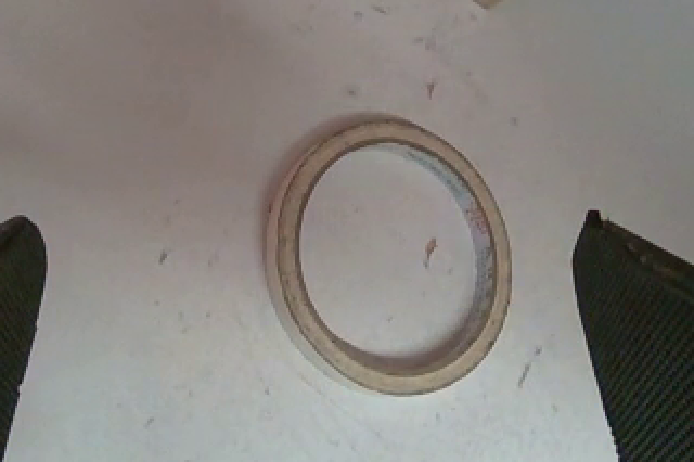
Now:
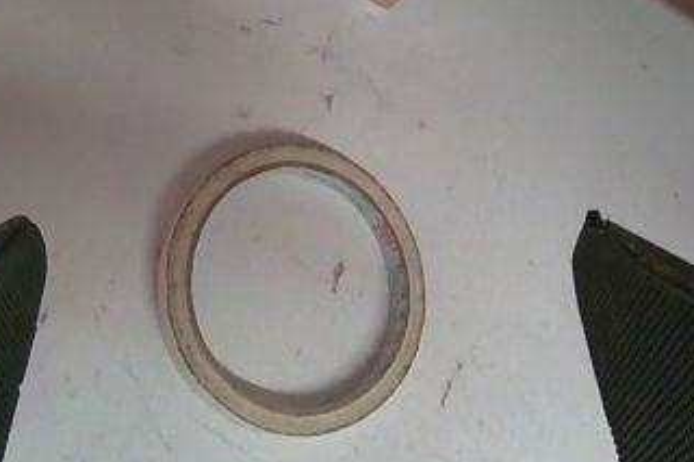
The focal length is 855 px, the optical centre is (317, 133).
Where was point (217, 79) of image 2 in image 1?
[331, 57]
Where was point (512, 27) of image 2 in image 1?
[603, 38]
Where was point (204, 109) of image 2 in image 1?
[317, 83]
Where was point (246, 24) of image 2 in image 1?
[359, 10]
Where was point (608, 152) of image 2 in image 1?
[688, 167]
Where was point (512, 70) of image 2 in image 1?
[601, 79]
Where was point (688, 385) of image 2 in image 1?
on the gripper
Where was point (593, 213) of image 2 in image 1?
on the gripper
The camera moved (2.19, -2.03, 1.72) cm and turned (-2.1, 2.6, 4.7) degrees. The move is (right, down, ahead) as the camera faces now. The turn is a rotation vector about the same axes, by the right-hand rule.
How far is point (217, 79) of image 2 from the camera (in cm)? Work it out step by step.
Same point in image 1: (331, 57)
Lens distortion: small
Corrected for the turn = (331, 57) rotated by (2.1, -2.6, -4.7) degrees = (285, 26)
Parallax in x = 285 - 217 = 68 px
Pixels from centre = 285 - 317 = -32 px
Depth = (focal length * move right - pixels from centre * move ahead) / parallax = (855 * 2.19 - (-32) * 1.72) / 68 = (1872.45 - (-55.04)) / 68 = 1927.49 / 68 = 28.3 cm
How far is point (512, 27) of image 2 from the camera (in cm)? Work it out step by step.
Same point in image 1: (603, 38)
Lens distortion: small
Corrected for the turn = (603, 38) rotated by (2.1, -2.6, -4.7) degrees = (552, -14)
Parallax in y = -14 - 27 = -41 px
Pixels from centre = -14 - 133 = -147 px
Depth = (focal length * move down - pixels from centre * move ahead) / parallax = (855 * (-2.03) - (-147) * 1.72) / (-41) = (-1735.65 - (-252.84)) / (-41) = -1482.81 / (-41) = 36.2 cm
